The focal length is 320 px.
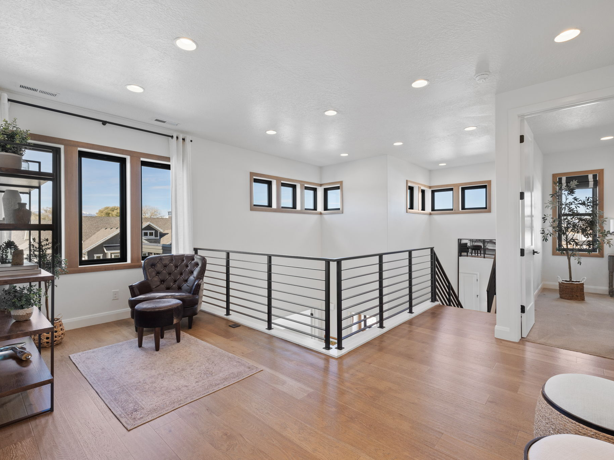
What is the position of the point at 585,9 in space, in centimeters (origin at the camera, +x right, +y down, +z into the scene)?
(184, -146, 210)

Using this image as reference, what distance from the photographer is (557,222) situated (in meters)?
5.51

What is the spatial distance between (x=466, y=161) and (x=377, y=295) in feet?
11.2

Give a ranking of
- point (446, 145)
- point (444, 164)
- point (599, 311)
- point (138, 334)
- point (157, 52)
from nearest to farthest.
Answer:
point (157, 52) → point (138, 334) → point (599, 311) → point (446, 145) → point (444, 164)

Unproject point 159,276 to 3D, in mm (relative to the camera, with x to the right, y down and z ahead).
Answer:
(-1902, 601, 4182)

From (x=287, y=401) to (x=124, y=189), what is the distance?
3.65 meters

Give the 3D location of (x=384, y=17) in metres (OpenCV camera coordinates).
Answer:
(0.53, -1.46, 2.20)

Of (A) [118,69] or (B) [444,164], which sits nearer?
(A) [118,69]

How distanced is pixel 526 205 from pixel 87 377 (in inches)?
178

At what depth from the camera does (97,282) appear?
412 cm

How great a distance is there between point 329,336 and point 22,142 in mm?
2902

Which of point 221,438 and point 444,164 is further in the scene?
point 444,164

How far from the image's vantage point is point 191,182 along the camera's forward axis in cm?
484

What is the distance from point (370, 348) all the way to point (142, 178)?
383 centimetres

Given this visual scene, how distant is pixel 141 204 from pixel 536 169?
20.1 ft

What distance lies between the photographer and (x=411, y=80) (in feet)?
10.2

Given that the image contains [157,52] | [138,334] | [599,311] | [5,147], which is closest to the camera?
[5,147]

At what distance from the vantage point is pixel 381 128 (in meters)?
4.64

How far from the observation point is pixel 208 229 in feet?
17.2

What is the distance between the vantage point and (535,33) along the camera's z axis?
2.35 m

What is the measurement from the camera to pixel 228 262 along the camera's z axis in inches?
175

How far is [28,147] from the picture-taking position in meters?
2.44

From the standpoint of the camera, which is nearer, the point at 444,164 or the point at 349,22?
the point at 349,22
